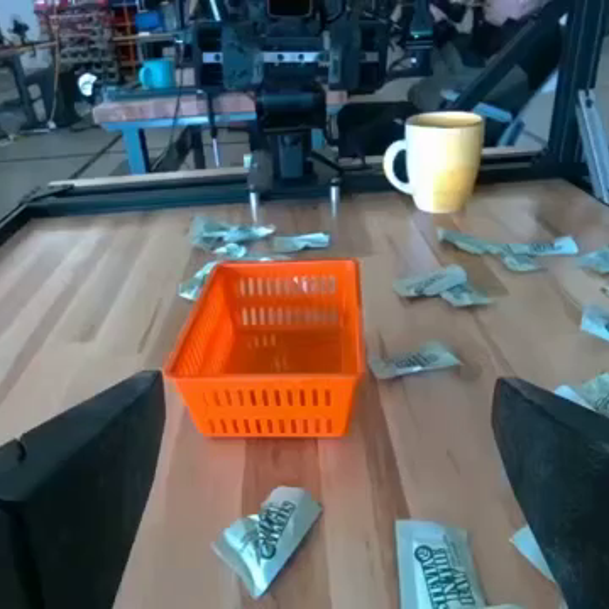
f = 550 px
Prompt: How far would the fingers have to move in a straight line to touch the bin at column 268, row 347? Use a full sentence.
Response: Right now, the bin at column 268, row 347 is 12.7 in from the gripper tips.

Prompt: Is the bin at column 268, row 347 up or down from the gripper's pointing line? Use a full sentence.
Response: To aim directly at the bin at column 268, row 347, the end effector must shift, in its own frame, down.

